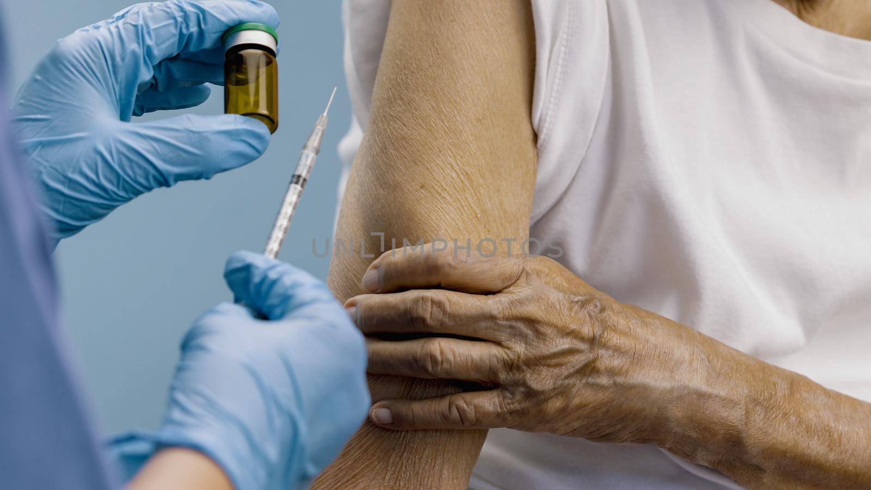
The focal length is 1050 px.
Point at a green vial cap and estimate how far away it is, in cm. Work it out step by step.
Location: (250, 28)
Endpoints: (224, 32), (274, 29)
Size in the image = √((274 − 224)² + (32 − 29)²) = 50 px
True size ≈ 2.2 cm
Distance from the camera = focal length × true size / size in the image = 1050 × 2.2 / 50 = 46.2 cm
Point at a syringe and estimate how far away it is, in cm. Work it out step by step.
Location: (298, 184)
Endpoints: (268, 256), (335, 88)
Size in the image = √((335 − 268)² + (256 − 88)²) = 181 px
True size ≈ 7.6 cm
Distance from the camera = focal length × true size / size in the image = 1050 × 7.6 / 181 = 44.1 cm
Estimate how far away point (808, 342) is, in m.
0.55
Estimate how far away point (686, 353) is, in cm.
46.9
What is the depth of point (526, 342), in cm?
43.3
